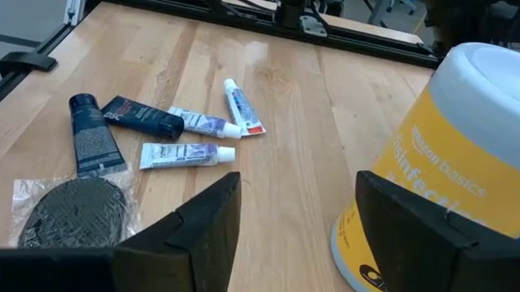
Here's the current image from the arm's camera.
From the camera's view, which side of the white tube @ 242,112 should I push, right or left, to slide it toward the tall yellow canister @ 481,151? left
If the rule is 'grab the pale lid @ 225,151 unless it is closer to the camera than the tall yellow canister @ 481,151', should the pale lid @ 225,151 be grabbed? yes
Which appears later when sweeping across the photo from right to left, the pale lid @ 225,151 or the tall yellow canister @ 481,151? the pale lid
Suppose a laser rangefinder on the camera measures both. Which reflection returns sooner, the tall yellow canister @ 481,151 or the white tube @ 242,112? the tall yellow canister
